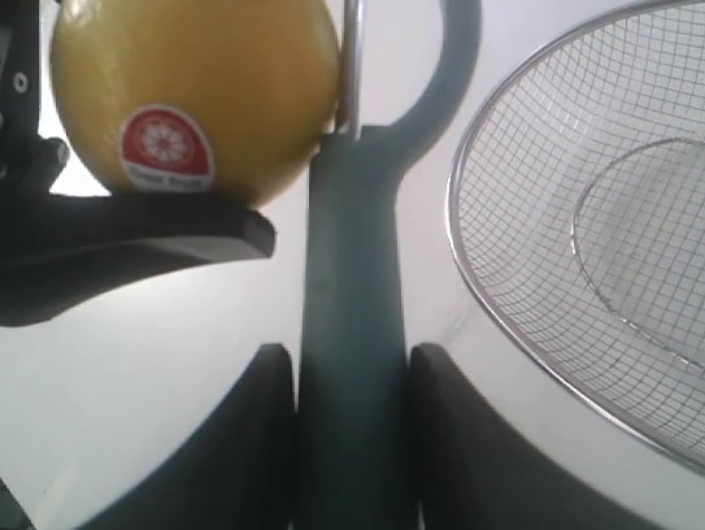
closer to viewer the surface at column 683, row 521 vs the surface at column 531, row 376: The surface at column 683, row 521.
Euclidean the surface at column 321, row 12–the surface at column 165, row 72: 3.3 cm.
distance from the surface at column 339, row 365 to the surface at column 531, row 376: 26.1 cm.
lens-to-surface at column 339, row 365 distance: 10.1 cm.
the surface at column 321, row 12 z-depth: 12.0 cm.
